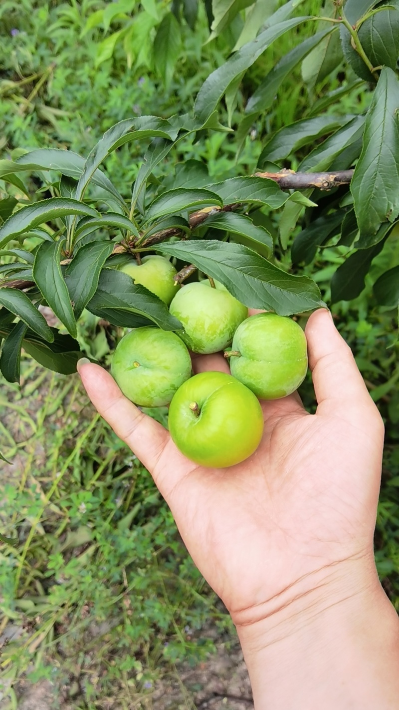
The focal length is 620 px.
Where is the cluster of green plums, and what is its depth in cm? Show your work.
Position in the image: (209, 396)
Endpoints: (127, 264), (262, 436)
Apparent size = √((262 - 127)² + (436 - 264)²) = 219 px
Actual size ≈ 10.0 cm
Depth = focal length × actual size / apparent size = 620 × 10.0 / 219 = 28.3 cm
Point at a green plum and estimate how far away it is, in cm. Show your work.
Position in the image: (215, 420)
Endpoints: (181, 385), (250, 455)
Apparent size = √((250 - 181)² + (455 - 385)²) = 98 px
Actual size ≈ 4.3 cm
Depth = focal length × actual size / apparent size = 620 × 4.3 / 98 = 27.2 cm
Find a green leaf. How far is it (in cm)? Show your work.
Position in the image: (248, 276)
Endpoints: (159, 245), (321, 304)
Apparent size = √((321 - 159)² + (304 - 245)²) = 172 px
Actual size ≈ 7.5 cm
Depth = focal length × actual size / apparent size = 620 × 7.5 / 172 = 27.0 cm
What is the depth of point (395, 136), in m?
0.271
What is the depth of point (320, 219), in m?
0.347
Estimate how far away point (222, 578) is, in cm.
28.8
